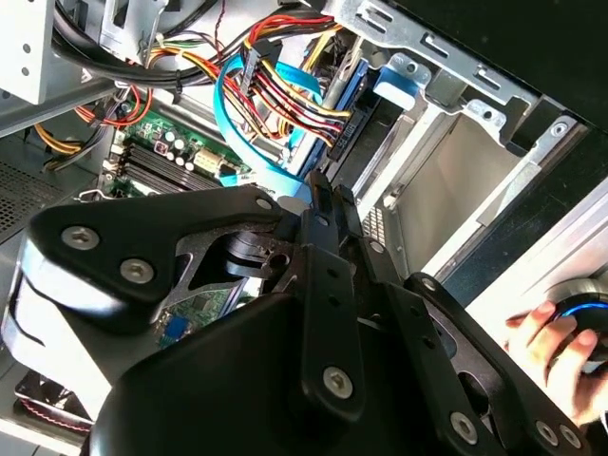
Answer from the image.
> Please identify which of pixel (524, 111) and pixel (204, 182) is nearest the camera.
pixel (524, 111)
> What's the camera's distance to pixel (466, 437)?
6.5 centimetres
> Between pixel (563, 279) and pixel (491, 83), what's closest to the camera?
pixel (491, 83)
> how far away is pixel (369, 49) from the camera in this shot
15.1 centimetres
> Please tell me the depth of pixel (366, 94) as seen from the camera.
15.5 centimetres
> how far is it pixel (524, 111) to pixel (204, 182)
26.4 centimetres
